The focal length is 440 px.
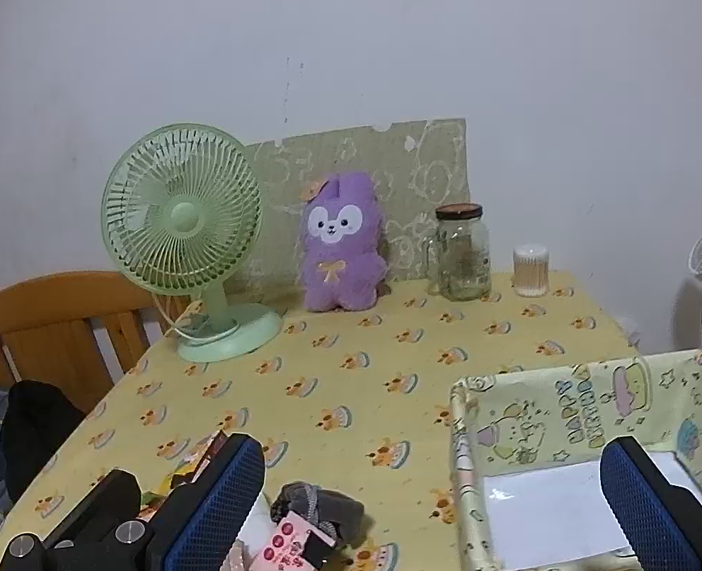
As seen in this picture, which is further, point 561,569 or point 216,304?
point 216,304

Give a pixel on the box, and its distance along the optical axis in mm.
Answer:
(577, 399), 265 mm

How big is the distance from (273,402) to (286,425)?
0.179 feet

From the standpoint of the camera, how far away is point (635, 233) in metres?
0.693

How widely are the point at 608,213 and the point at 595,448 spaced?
569 millimetres

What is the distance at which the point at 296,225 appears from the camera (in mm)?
780

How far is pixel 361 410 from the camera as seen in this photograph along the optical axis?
17.13 inches

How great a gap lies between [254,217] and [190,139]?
0.137 metres

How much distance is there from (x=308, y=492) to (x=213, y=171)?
395mm

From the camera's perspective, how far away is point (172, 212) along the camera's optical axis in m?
0.491

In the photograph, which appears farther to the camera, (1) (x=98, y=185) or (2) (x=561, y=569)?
(1) (x=98, y=185)

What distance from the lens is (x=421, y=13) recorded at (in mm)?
630

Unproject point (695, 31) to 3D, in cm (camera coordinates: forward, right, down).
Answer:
(53.5, 62.0, -51.8)

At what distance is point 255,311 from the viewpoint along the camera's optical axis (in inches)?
27.54

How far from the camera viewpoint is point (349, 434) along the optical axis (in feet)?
1.314

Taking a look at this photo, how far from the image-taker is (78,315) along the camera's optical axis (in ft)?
2.858

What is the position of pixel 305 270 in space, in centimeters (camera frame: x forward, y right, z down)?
(70.5, -7.4, -2.4)

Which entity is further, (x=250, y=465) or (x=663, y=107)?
(x=663, y=107)
